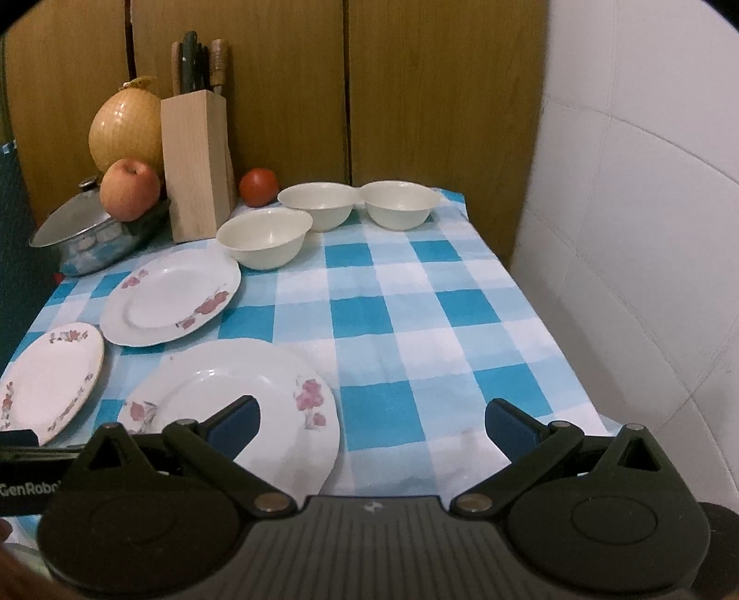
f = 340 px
Q: I want to know how far the spot at pixel (x=342, y=423) is from the camera. [cm] Roughly is fine.
A: 24 cm.
Q: I want to know how far the spot at pixel (x=362, y=159) is from the camera. [cm] Roughly is fine.
A: 56 cm.
Q: I want to know how far the spot at pixel (x=87, y=343) is from the camera. [cm] Roughly is fine.
A: 27 cm.
Q: I want to know how far the spot at pixel (x=639, y=435) is from the camera. [cm] Roughly is fine.
A: 7 cm.
